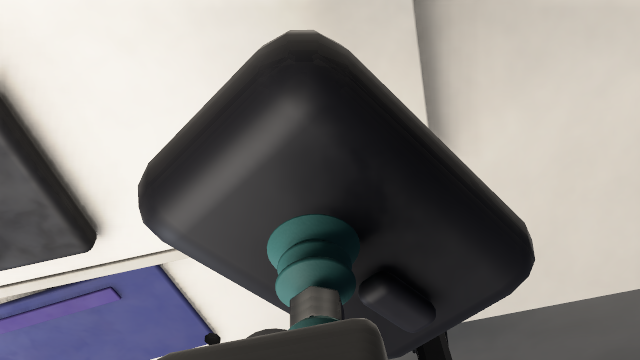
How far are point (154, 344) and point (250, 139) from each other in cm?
46.1

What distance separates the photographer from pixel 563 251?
471 mm

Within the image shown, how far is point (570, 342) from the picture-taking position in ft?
6.115

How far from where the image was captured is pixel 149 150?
13.64 inches

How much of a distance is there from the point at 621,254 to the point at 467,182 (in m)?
0.429

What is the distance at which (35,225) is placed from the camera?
1.158ft

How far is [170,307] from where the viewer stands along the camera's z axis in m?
0.478

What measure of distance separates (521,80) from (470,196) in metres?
0.259

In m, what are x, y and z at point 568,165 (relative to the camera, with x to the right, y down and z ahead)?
(0.203, -0.012, 0.409)

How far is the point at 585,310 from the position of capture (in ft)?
5.744

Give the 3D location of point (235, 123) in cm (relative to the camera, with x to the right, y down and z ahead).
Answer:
(-1.9, -1.3, 11.5)

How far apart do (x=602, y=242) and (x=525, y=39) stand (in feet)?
0.768

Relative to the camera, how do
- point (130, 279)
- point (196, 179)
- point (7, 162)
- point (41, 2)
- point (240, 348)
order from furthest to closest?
point (130, 279), point (7, 162), point (41, 2), point (196, 179), point (240, 348)

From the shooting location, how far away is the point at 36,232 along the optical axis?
0.357 metres

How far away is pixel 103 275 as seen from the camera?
41.5 cm

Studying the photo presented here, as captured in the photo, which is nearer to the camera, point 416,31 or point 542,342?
point 416,31

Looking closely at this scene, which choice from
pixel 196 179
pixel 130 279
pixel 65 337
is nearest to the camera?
pixel 196 179

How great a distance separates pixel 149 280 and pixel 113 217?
9.6 centimetres

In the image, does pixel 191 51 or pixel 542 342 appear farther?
pixel 542 342

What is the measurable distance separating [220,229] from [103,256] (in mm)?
319

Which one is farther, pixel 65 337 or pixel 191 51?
pixel 65 337

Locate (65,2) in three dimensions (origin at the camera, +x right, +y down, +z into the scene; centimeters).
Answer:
(-14.5, -10.1, 28.4)

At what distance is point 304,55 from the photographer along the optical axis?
11.0cm
